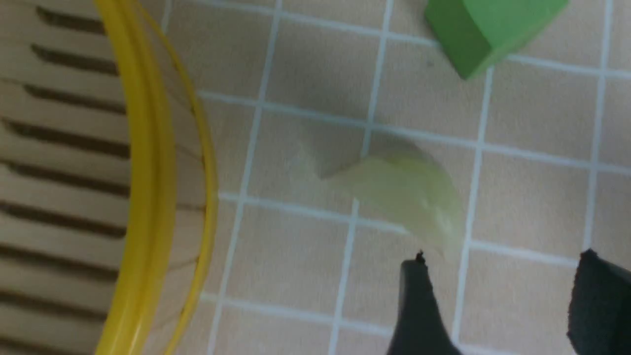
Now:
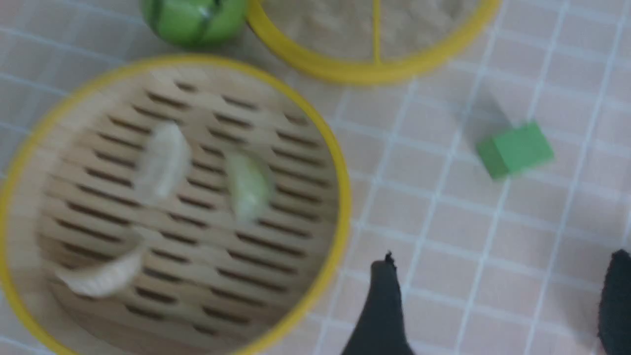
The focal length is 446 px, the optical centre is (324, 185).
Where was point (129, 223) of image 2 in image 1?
out of view
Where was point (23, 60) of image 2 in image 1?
out of view
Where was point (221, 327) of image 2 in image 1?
out of view
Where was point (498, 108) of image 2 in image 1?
out of view
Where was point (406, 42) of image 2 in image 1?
out of view
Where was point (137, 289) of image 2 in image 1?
out of view
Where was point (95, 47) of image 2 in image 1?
out of view
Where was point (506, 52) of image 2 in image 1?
out of view
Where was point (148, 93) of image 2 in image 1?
out of view
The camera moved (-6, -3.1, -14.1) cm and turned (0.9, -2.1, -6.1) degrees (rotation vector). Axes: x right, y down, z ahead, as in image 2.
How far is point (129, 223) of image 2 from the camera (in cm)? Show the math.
Same point in image 1: out of view, so can't triangulate
Estimated depth ≈ 31.0 cm
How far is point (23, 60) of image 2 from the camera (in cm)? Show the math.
Same point in image 1: out of view, so can't triangulate
Estimated depth ≈ 36.5 cm
